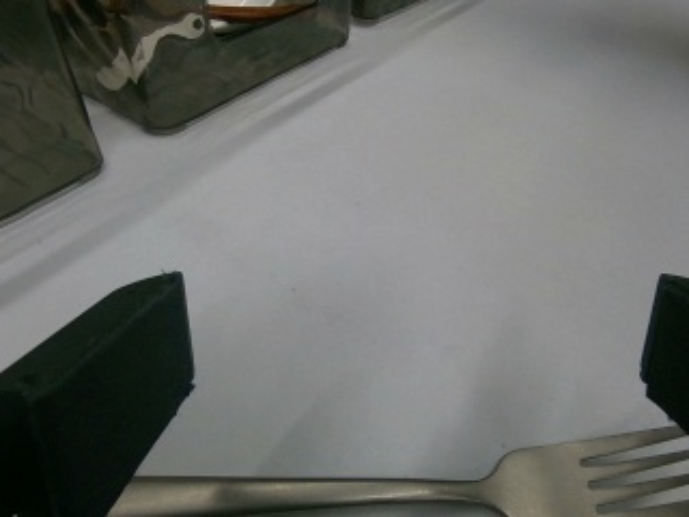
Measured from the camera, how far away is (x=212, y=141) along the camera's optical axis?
215 millimetres

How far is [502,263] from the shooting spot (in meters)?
0.18

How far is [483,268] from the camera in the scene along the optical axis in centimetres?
17.4

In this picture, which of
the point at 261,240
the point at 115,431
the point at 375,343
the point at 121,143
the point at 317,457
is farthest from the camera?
the point at 121,143

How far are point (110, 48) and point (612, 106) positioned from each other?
0.27m

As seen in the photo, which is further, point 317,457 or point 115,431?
point 317,457

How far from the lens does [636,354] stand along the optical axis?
0.15 m

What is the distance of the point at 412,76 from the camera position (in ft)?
0.90

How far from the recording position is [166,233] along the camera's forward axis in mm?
174

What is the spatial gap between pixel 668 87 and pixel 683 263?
18.0cm

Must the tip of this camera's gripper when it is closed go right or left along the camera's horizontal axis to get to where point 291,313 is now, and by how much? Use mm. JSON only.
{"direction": "left", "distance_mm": 34}

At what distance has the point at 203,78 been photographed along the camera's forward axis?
0.21m

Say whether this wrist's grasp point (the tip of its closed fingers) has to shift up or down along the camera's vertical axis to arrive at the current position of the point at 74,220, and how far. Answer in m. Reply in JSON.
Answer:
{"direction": "up", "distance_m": 0.021}

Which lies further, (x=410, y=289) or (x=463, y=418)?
(x=410, y=289)

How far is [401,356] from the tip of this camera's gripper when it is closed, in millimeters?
41

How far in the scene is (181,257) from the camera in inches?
6.58

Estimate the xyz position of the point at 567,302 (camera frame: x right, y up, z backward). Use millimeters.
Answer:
(82, -16, -166)

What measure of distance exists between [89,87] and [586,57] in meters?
0.31

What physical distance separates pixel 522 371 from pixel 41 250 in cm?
16.5

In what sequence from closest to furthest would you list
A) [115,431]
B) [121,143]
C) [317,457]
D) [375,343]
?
[115,431]
[317,457]
[375,343]
[121,143]

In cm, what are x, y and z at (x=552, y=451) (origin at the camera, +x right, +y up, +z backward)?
(5.7, -5.3, -12.4)

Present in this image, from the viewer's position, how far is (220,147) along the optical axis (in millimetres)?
212

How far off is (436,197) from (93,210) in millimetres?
135

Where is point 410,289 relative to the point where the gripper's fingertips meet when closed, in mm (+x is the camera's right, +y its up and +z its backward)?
(6, -4, -52)

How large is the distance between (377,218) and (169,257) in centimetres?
7.9

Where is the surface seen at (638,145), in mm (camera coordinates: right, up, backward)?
(161, 62, -244)

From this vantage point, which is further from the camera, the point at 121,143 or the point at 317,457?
the point at 121,143
